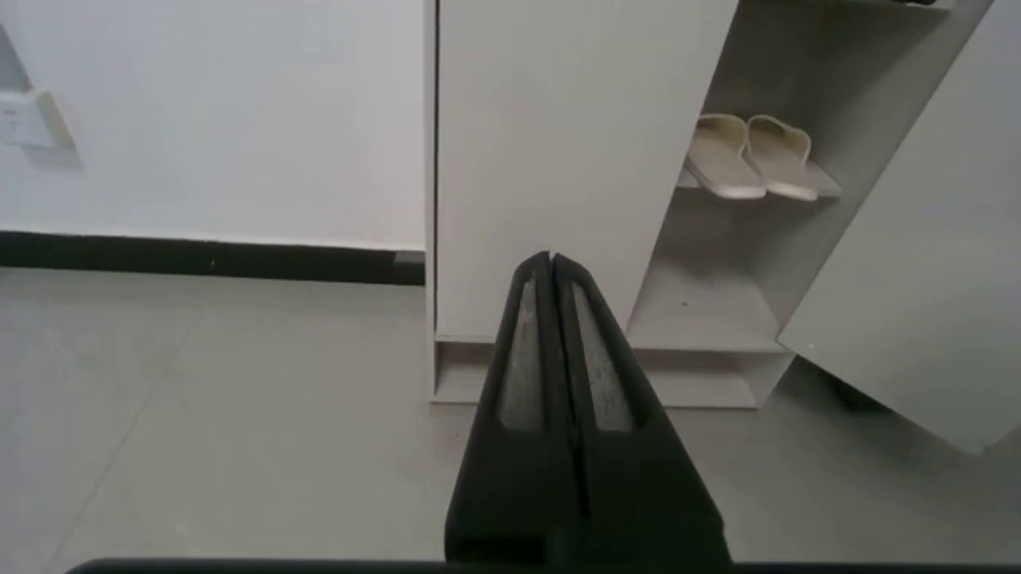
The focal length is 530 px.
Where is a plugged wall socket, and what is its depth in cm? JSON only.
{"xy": [34, 128], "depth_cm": 61.9}
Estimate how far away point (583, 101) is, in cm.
40.6
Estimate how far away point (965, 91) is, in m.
0.412
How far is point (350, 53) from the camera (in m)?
0.598
